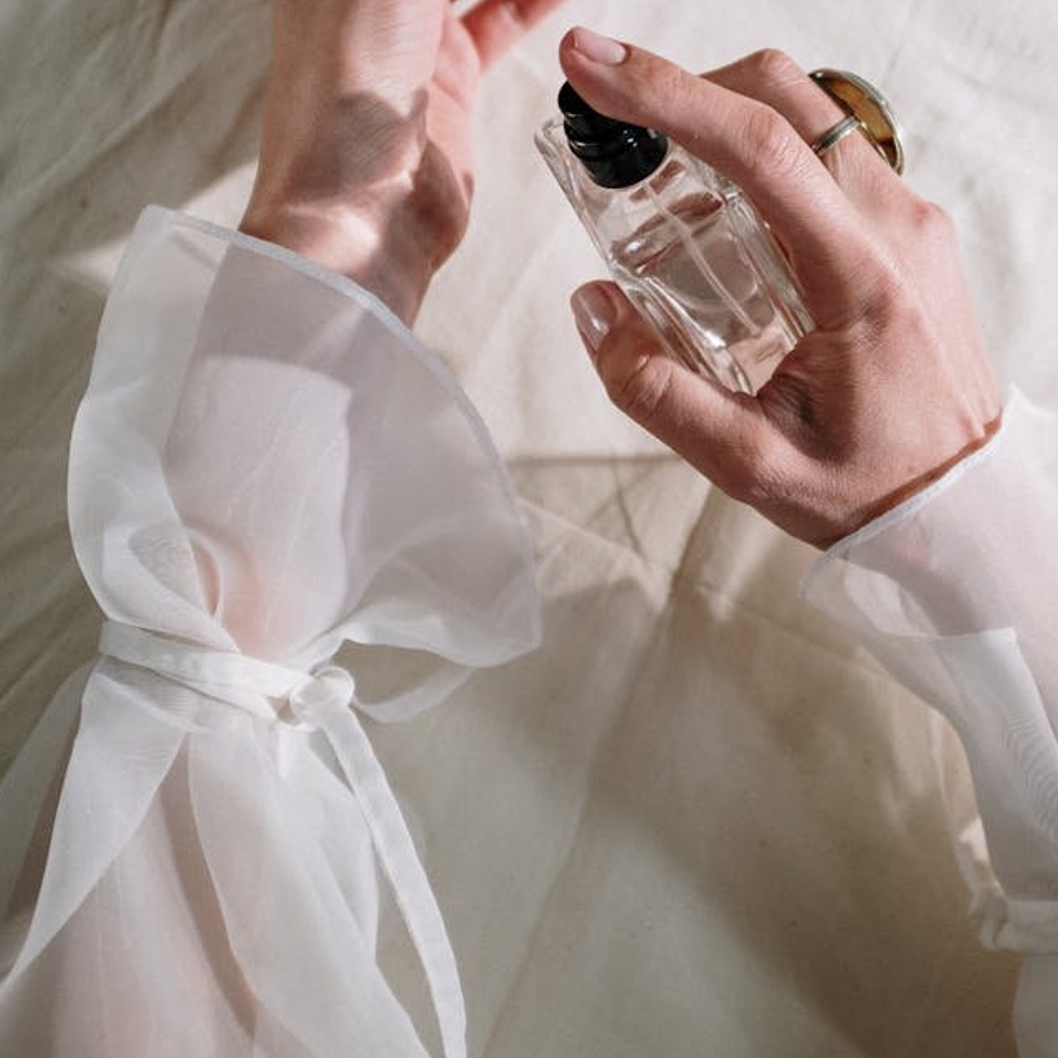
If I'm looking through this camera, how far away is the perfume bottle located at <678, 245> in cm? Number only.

75.0

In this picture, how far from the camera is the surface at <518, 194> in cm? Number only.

82.7

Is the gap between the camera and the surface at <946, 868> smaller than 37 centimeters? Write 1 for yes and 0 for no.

0

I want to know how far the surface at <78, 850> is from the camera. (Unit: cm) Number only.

67.5

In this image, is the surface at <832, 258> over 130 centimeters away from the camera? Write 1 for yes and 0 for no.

0

